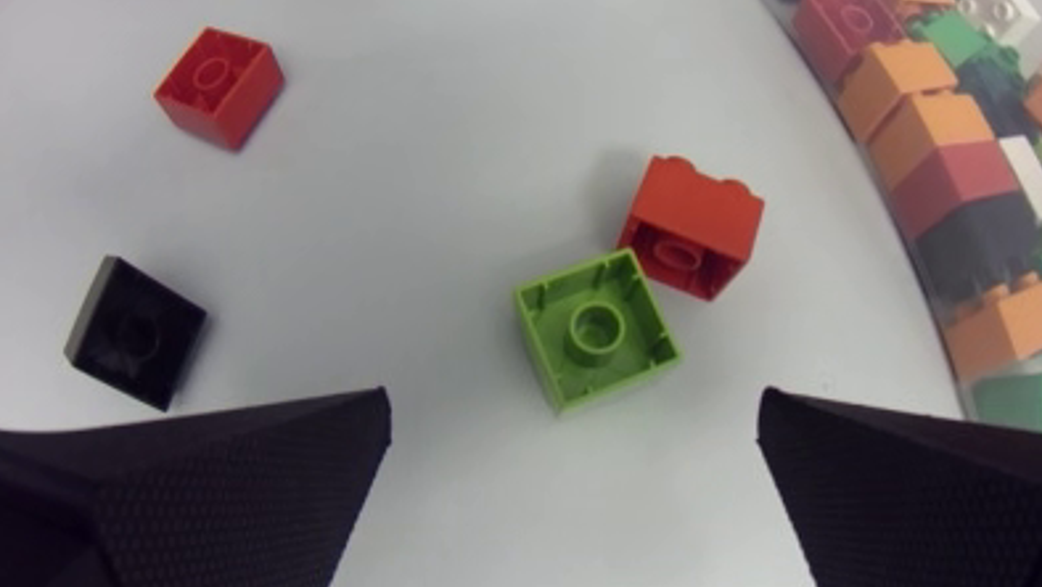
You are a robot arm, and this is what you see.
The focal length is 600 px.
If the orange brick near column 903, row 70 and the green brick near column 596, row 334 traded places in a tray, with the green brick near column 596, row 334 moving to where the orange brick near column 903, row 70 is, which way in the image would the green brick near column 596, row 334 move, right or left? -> right
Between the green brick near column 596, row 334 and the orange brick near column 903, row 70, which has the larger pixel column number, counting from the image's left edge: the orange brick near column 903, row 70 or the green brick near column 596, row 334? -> the orange brick
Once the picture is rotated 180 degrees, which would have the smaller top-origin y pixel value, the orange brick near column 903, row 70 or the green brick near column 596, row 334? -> the green brick
